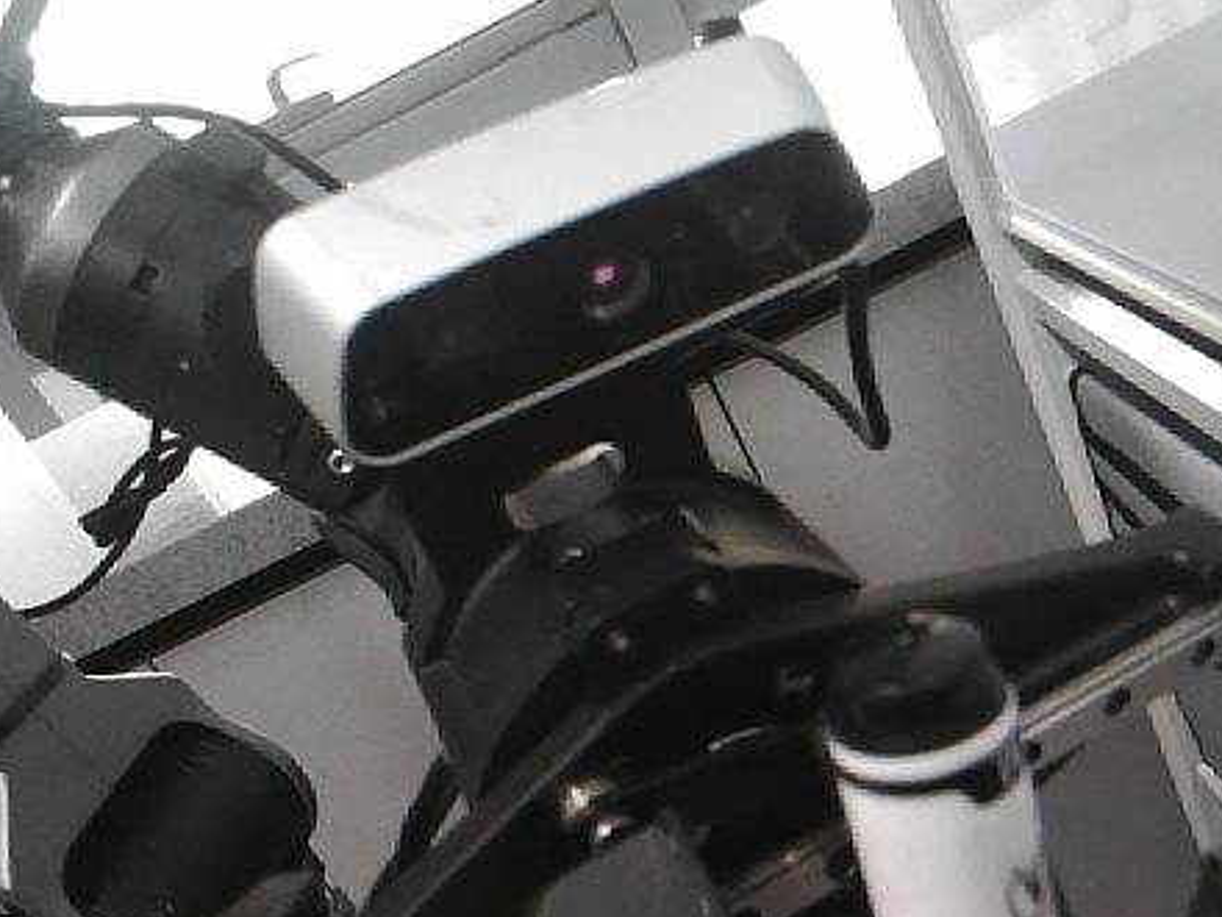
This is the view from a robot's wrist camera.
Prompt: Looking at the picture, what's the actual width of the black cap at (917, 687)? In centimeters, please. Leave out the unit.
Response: 1.3

